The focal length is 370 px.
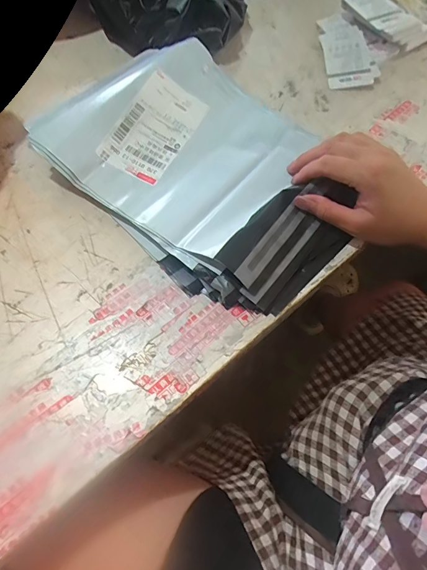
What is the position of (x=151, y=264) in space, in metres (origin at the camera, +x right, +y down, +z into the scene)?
(-0.061, -0.020, 0.363)

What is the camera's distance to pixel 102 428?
29.1 centimetres

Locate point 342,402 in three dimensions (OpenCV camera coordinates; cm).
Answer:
(12.9, 11.7, 37.2)

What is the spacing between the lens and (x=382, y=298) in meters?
0.664

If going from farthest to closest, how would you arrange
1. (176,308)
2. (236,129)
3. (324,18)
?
(324,18) > (236,129) > (176,308)

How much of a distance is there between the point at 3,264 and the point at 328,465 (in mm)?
368

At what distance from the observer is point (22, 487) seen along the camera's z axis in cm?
27.5

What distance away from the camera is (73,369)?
31.4cm

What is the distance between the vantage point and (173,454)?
3.056ft

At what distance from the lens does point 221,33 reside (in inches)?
18.92

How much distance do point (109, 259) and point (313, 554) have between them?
0.319 meters

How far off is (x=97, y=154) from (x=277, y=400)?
0.815 m

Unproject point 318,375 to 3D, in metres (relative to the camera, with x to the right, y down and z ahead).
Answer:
(0.169, 0.145, 0.596)

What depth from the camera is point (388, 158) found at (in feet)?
1.111

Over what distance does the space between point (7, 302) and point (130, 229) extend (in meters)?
0.134

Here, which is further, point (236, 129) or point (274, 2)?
point (274, 2)

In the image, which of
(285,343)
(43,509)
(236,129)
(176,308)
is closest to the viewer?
(43,509)

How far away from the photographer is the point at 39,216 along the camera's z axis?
39.3 centimetres

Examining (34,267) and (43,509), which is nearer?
(43,509)

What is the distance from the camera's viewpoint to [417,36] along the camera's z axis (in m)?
0.493

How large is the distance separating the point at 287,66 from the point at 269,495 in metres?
0.525

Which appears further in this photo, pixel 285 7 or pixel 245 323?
pixel 285 7

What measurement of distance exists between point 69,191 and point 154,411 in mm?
257
